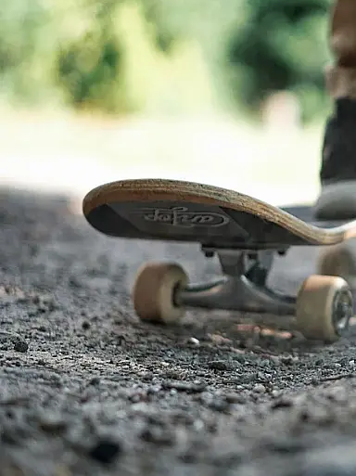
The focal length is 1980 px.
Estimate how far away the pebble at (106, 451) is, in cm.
125.4
